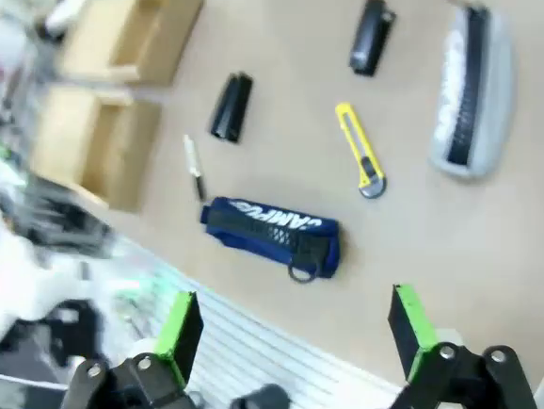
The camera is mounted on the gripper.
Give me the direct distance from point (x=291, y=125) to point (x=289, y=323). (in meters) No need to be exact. About 0.30 m.
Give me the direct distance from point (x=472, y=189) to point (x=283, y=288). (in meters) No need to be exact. About 0.30 m.
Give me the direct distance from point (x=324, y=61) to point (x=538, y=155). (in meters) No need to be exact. About 0.35 m.
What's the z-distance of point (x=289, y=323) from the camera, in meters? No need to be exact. 0.49 m, roughly.
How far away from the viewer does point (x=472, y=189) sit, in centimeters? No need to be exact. Its depth is about 37 cm.
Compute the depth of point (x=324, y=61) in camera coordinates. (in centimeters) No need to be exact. Approximately 51 cm.
